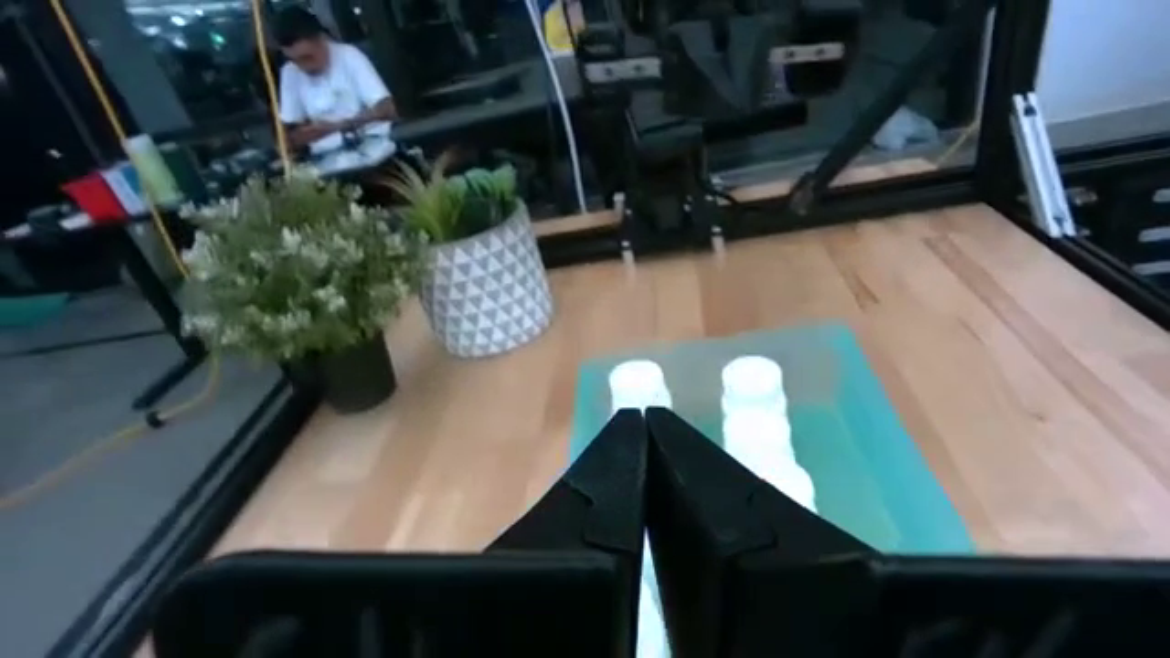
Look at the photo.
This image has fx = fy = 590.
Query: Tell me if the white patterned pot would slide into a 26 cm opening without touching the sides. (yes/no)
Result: Yes
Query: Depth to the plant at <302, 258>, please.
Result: 44.6 cm
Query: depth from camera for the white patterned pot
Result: 56.9 cm
